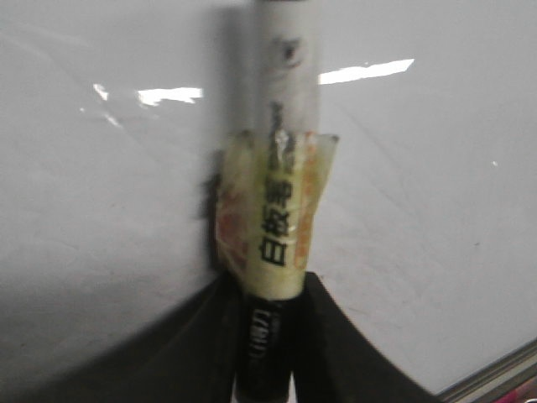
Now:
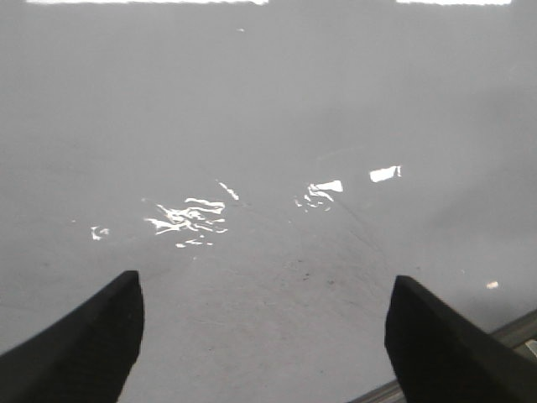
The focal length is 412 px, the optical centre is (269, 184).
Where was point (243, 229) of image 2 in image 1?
[115, 182]
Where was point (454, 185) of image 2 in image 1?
out of view
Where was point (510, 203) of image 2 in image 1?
out of view
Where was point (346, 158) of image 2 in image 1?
[392, 20]
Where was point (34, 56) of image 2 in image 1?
out of view
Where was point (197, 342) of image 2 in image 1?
out of view
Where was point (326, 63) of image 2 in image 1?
out of view
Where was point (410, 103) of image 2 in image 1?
out of view
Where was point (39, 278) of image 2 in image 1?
out of view
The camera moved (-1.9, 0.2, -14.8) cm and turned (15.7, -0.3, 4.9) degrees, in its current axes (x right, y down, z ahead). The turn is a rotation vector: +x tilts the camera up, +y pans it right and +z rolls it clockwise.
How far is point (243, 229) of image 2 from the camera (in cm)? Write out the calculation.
Same point in image 1: (115, 182)
Lens distortion: small
Corrected for the turn = (115, 182) rotated by (-15.7, 0.3, -4.9) degrees = (116, 311)
Shift in x = 116 - 243 = -127 px
Pixels from centre = 116 - 269 = -153 px
Depth = (focal length · move right - pixels from centre · move ahead) / shift = (412 · (-1.9) - (-153) · (-14.8)) / (-127) = (-782.8 - 2264.4) / (-127) = -3047.2 / (-127) = 24.0 cm
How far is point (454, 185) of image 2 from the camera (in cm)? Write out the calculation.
Same point in image 1: out of view, so can't triangulate
Depth by eye ≈ 31.6 cm
